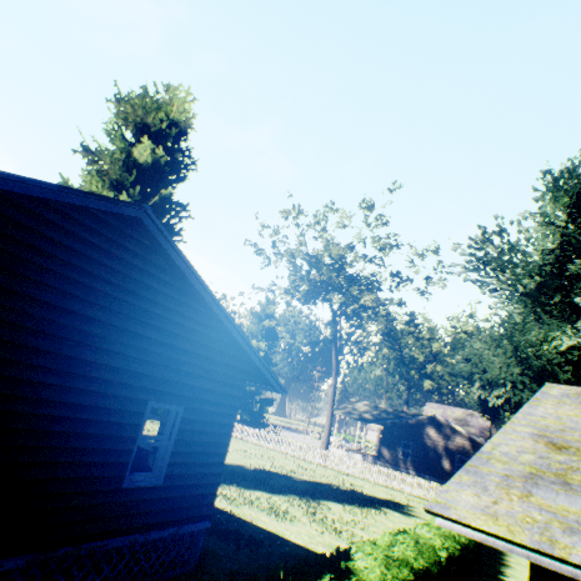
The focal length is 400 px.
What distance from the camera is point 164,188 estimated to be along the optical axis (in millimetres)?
21891

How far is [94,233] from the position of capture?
6558mm

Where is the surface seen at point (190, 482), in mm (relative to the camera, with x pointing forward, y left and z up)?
(9020, 2285, -4344)

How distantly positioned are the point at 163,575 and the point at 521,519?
8.13 meters

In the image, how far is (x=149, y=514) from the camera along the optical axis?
8.02 m

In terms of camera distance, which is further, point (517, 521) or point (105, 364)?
point (105, 364)

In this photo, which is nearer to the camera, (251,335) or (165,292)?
(165,292)

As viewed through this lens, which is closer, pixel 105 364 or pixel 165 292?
pixel 105 364

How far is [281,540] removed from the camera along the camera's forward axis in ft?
43.1

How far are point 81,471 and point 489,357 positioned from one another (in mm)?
43945

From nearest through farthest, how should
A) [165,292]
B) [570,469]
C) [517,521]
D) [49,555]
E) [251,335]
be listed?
[517,521] < [570,469] < [49,555] < [165,292] < [251,335]

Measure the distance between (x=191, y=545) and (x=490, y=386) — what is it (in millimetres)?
41049

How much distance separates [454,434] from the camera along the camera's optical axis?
1528 inches

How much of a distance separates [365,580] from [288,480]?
18.6 meters

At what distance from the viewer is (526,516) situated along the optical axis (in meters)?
3.47

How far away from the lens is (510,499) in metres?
3.76

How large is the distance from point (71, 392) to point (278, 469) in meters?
23.2

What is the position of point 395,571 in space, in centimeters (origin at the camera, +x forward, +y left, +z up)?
(756, -191, -519)

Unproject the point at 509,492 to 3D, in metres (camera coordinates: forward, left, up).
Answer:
(3.88, -2.04, -1.90)

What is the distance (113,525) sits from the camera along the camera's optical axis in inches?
287

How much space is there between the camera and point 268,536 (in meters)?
13.2

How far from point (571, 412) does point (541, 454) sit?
2378 mm

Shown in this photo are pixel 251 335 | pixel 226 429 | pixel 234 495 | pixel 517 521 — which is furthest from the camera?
pixel 251 335
